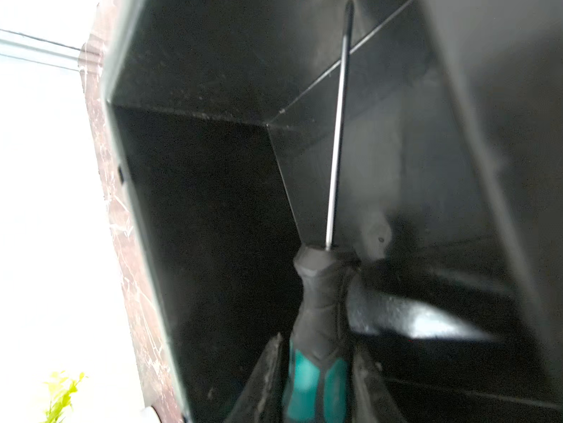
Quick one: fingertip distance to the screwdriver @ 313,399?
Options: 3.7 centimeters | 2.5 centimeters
2.5 centimeters
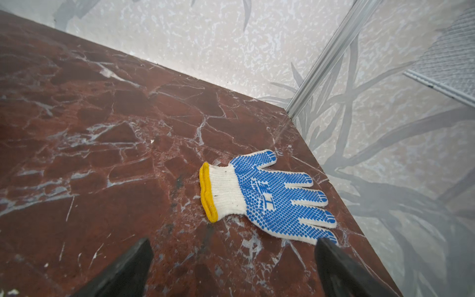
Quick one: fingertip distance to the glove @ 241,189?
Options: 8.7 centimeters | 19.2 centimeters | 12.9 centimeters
12.9 centimeters
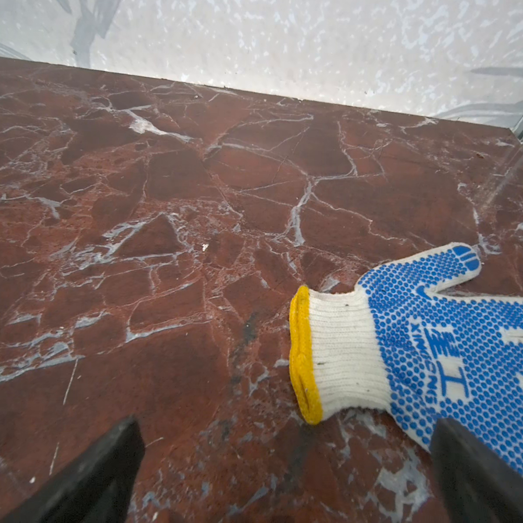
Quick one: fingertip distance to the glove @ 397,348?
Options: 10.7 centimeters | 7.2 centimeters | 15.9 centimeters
10.7 centimeters
